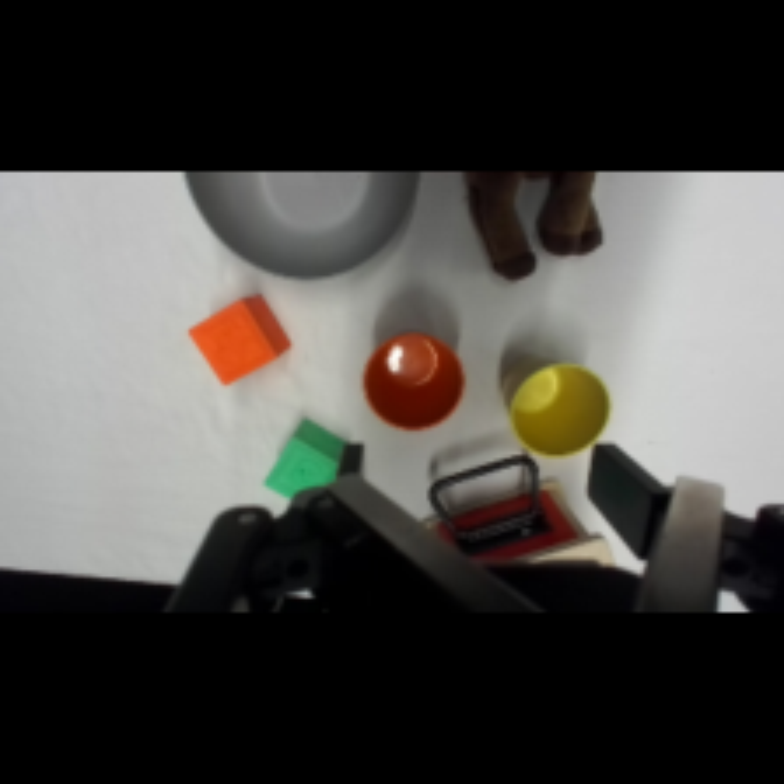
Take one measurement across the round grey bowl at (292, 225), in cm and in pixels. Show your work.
True size: about 14.7 cm
Edges: (211, 225), (400, 225)
Size in pixels = 400 - 211 = 189 px
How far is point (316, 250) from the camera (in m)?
0.365
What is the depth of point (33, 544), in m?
0.469
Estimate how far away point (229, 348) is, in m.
0.359
